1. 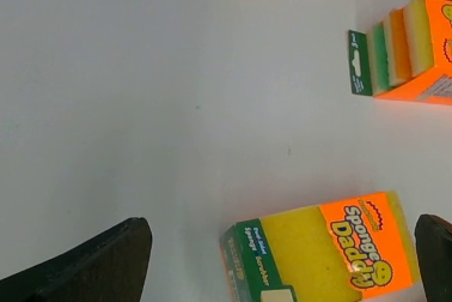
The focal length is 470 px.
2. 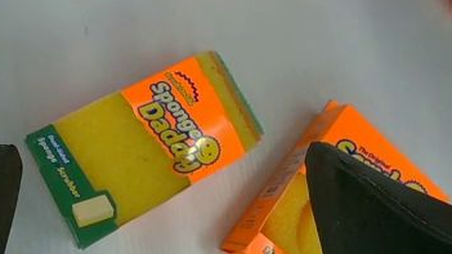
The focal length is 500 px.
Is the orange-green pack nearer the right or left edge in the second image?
Left
